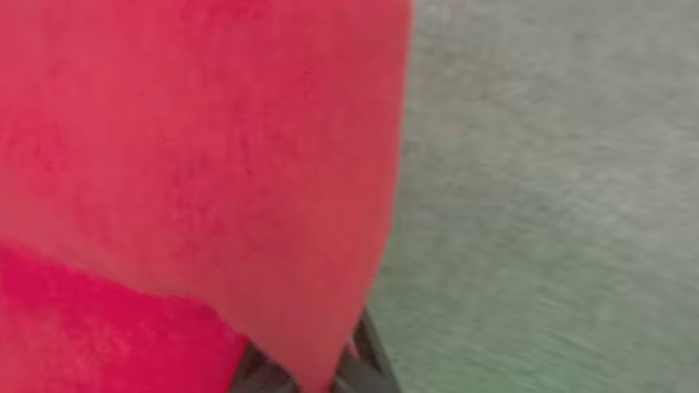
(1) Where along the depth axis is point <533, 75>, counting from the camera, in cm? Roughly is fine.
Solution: ~13 cm
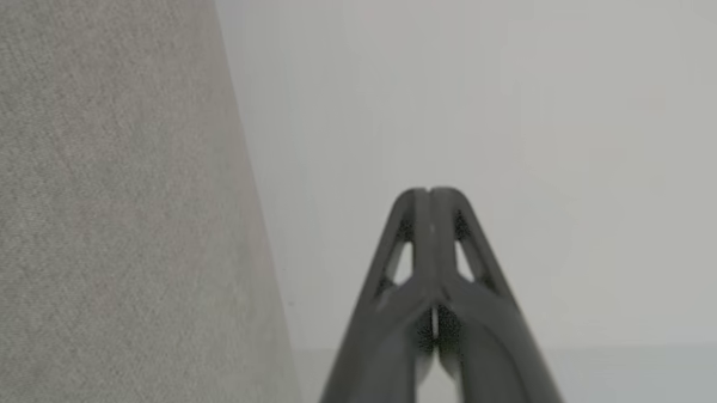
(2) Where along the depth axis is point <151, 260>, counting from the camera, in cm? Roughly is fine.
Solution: ~30 cm
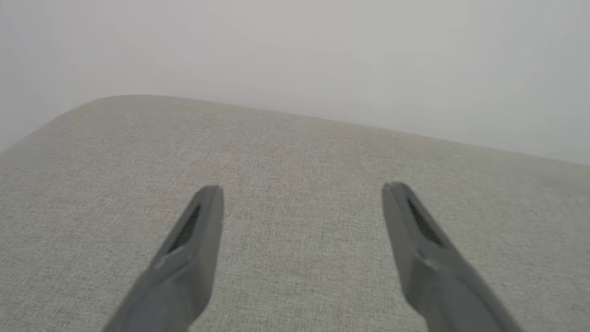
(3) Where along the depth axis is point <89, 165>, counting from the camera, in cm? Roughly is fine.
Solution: ~37 cm
